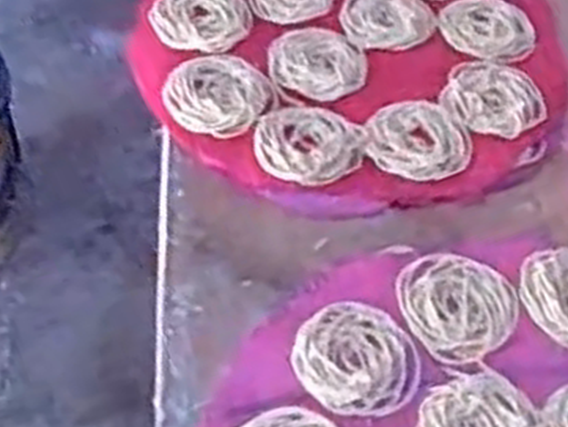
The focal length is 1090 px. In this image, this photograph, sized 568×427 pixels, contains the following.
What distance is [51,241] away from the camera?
1.824 m

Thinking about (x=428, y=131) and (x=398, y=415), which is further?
(x=428, y=131)

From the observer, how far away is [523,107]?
80.8 cm

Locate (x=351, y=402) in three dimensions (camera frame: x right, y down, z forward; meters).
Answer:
(0.040, 0.109, 0.643)

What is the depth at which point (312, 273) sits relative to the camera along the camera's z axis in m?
0.706

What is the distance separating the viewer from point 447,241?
729 mm

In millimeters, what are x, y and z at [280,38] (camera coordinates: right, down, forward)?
(-2, -136, 840)

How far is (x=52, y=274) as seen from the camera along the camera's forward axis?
1817 mm

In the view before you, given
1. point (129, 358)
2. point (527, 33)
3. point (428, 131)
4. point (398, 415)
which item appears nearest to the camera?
point (398, 415)

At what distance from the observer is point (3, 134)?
163.6cm

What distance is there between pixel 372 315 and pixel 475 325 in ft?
0.215

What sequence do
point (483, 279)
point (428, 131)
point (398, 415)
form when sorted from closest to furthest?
point (398, 415)
point (483, 279)
point (428, 131)

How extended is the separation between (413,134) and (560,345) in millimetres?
189

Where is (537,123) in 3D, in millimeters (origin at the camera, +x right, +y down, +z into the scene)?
(189, -67, 804)

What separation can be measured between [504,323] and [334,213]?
138mm

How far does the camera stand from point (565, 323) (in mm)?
689

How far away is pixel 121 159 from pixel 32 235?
192 mm

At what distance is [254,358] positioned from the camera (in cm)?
66.0

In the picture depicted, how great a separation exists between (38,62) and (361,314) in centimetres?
161.8

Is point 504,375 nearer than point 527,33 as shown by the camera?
Yes

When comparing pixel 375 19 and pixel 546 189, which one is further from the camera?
pixel 375 19

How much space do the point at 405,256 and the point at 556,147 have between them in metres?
0.163

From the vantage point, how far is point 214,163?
75.7 cm
